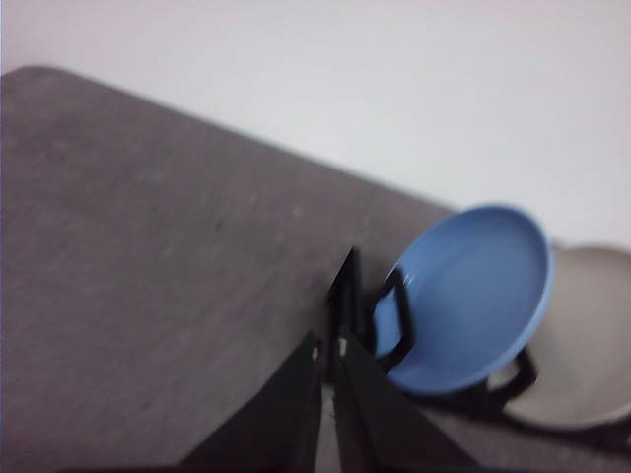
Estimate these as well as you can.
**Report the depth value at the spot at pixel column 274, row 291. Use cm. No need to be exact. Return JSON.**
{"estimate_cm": 49}

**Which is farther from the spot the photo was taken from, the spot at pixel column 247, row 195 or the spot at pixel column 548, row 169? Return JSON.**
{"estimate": "spot at pixel column 548, row 169"}

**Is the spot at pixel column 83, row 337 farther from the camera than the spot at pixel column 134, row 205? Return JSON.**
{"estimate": false}

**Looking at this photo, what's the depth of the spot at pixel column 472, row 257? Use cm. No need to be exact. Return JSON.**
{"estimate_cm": 46}

